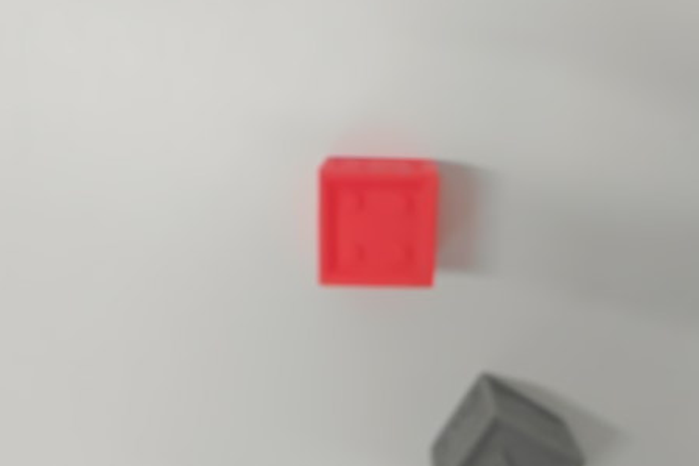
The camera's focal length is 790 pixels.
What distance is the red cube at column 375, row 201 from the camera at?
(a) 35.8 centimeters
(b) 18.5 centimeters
a
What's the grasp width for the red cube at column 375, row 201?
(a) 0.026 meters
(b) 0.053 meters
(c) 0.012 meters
b
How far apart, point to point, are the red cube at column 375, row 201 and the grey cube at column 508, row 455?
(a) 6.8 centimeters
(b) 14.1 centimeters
b
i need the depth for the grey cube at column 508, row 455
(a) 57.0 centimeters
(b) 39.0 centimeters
b
